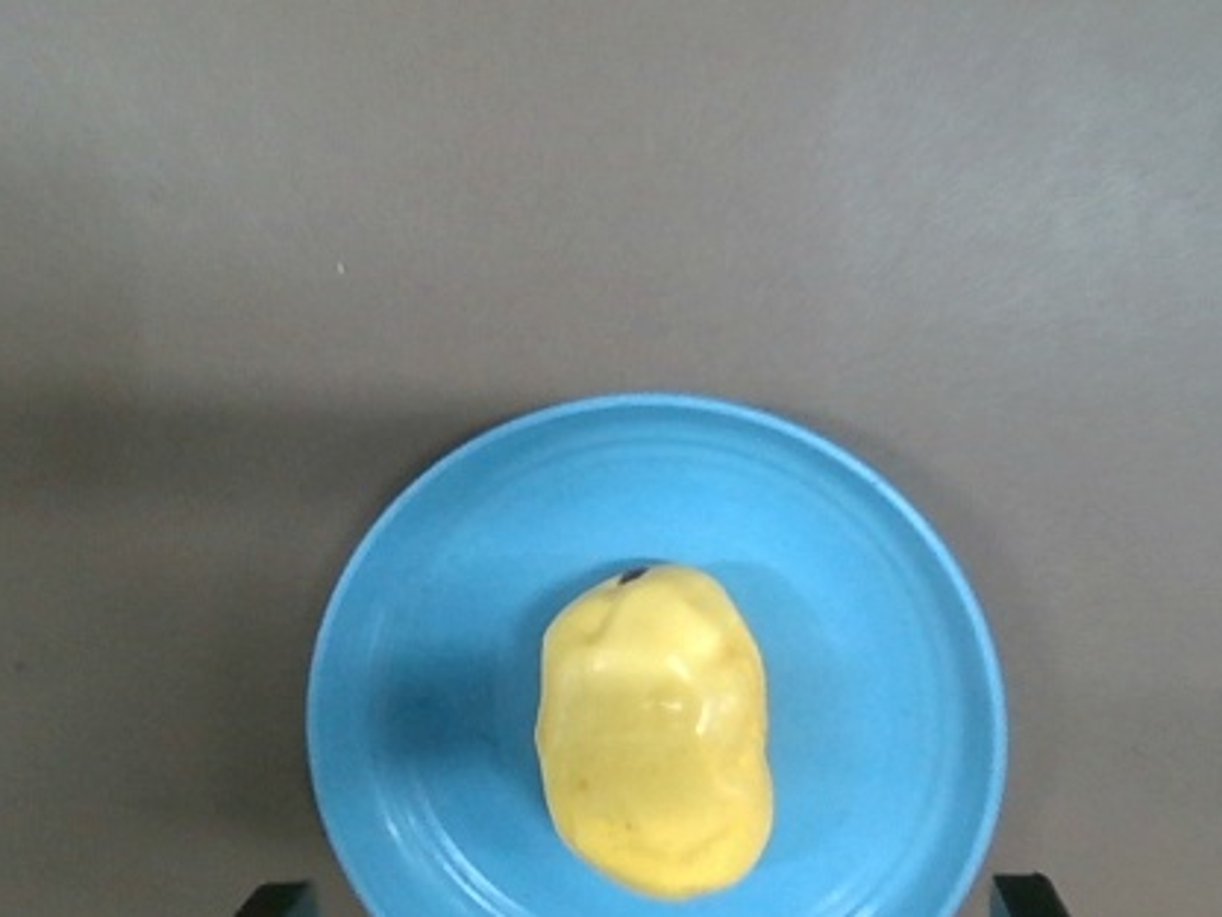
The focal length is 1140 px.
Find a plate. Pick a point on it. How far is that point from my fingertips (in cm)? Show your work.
Where the fingertips would meet: pixel (657, 903), depth ≈ 16.4 cm
Plate: pixel (853, 595), depth ≈ 31.8 cm
Ahead = object depth − fingertip depth = 31.8 − 16.4 = 15.4 cm
Right of the fingertips ≈ 4.5 cm
Down from the fingertips ≈ -3.0 cm
Distance = √(ahead² + right² + down²) = √(15.4² + 4.5² + (-3.0)²) = 16.3 cm
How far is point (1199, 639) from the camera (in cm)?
32.8
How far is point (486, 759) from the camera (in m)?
0.335
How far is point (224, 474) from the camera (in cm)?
33.4
